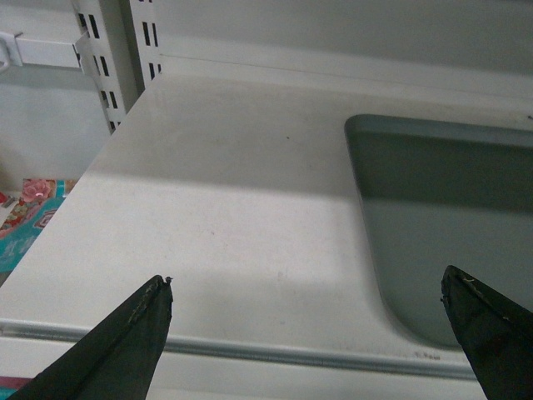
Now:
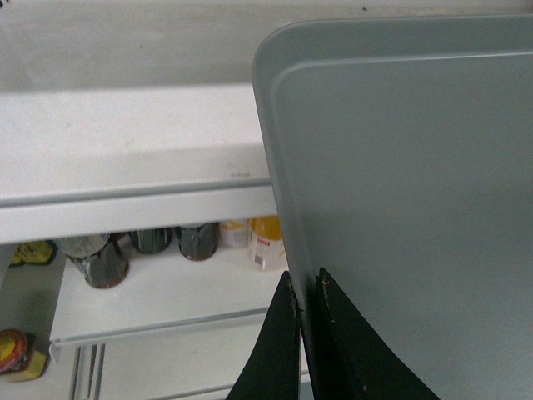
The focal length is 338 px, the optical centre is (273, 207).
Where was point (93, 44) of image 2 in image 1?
[238, 128]
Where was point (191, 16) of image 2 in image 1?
[337, 106]
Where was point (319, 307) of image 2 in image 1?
on the gripper
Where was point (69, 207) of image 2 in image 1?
[212, 363]
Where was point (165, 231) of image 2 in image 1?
hidden
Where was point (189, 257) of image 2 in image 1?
hidden
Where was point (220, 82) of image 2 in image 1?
[379, 198]
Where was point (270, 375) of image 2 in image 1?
on the gripper
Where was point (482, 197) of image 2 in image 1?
out of view
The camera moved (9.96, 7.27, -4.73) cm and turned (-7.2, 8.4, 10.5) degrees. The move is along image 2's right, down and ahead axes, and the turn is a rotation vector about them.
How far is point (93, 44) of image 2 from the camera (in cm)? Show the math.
Same point in image 1: (238, 128)
Lens distortion: small
Without the rotation = (238, 128) rotated by (7.2, -8.4, -10.5) degrees = (166, 92)
Disparity in x = 166 - 93 = 73 px
Pixels from centre = 166 - 273 = -107 px
Depth = (focal length * move right - pixels from centre * move ahead) / disparity = (338 * 9.96 - (-107) * (-4.73)) / 73 = (3366.48 - 506.11) / 73 = 2860.37 / 73 = 39.2 cm
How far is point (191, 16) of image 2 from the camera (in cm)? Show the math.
Same point in image 1: (337, 106)
Lens distortion: small
Without the rotation = (337, 106) rotated by (7.2, -8.4, -10.5) degrees = (265, 54)
Disparity in x = 265 - 191 = 74 px
Pixels from centre = 265 - 273 = -8 px
Depth = (focal length * move right - pixels from centre * move ahead) / disparity = (338 * 9.96 - (-8) * (-4.73)) / 74 = (3366.48 - 37.84) / 74 = 3328.64 / 74 = 45.0 cm
